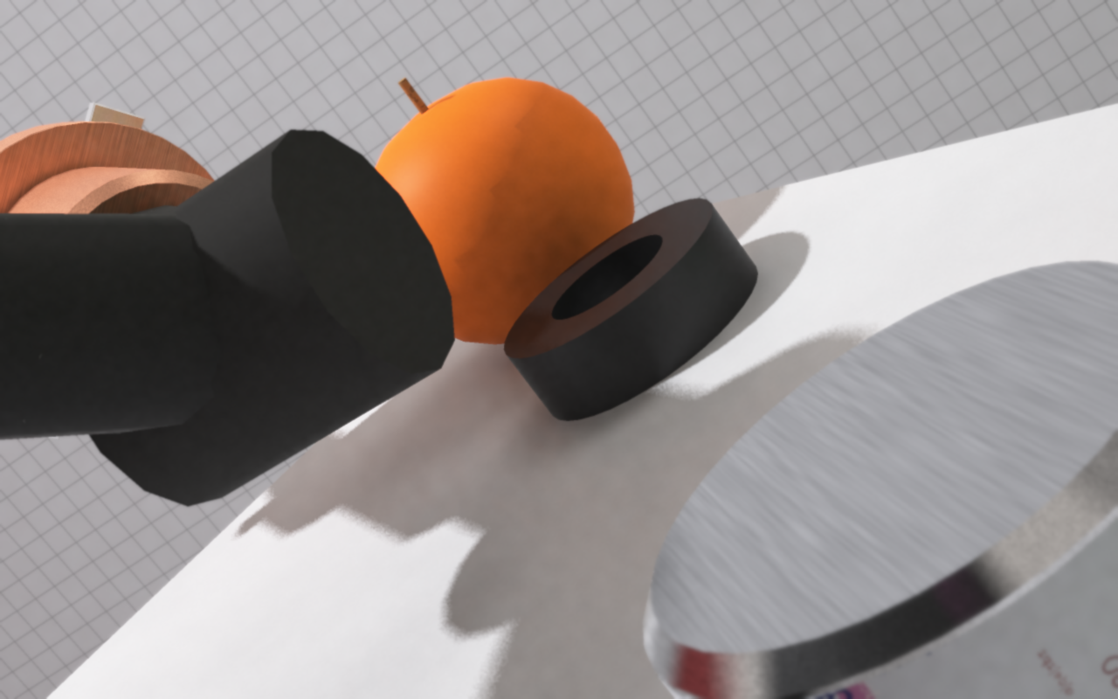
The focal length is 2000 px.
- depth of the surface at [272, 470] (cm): 289.0
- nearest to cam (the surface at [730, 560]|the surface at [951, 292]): surface at [730, 560]
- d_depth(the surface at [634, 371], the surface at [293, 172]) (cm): 6.1
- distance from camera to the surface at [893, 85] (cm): 262.2
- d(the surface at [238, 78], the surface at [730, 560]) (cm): 248.3
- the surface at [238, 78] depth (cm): 267.4
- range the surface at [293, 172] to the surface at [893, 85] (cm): 230.9
